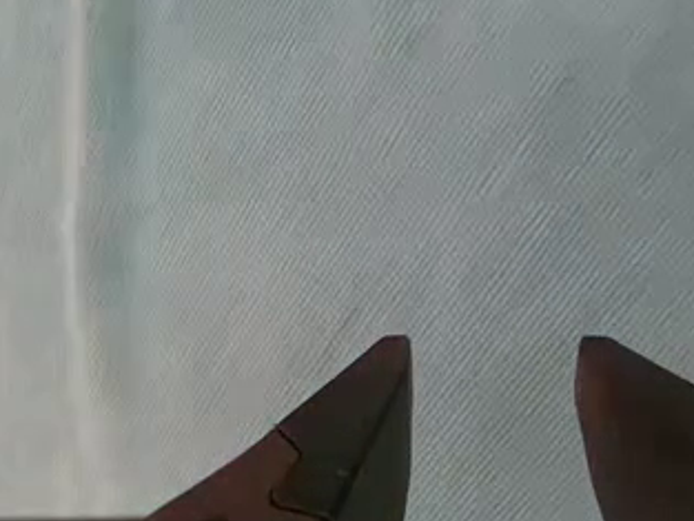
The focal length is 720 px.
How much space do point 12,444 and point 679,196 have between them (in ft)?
0.566

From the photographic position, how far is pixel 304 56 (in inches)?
5.75

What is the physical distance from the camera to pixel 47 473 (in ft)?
0.629

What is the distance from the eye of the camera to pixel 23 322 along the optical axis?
0.625 ft

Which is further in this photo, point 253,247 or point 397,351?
point 253,247

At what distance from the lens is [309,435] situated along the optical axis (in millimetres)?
73

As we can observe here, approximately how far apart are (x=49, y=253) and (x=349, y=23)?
95 millimetres

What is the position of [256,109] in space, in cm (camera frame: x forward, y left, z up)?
(15.2, 1.8, 3.1)

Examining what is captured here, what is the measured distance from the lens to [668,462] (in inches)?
2.81

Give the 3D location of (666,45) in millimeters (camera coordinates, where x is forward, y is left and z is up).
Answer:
(116, -55, 37)

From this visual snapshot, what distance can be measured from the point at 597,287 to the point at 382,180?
46 millimetres

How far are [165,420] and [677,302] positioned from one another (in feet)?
0.377

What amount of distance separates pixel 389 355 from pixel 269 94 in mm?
74

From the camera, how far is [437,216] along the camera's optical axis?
13.7 centimetres

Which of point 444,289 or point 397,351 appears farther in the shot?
point 444,289

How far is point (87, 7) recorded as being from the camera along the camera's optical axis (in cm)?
17.2

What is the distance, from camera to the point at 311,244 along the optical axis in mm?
150

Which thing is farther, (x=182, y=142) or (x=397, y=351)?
(x=182, y=142)

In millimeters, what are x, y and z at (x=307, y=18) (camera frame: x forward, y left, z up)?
(145, 8, 48)

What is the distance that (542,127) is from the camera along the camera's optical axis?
12.7 centimetres

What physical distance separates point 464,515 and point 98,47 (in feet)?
0.429
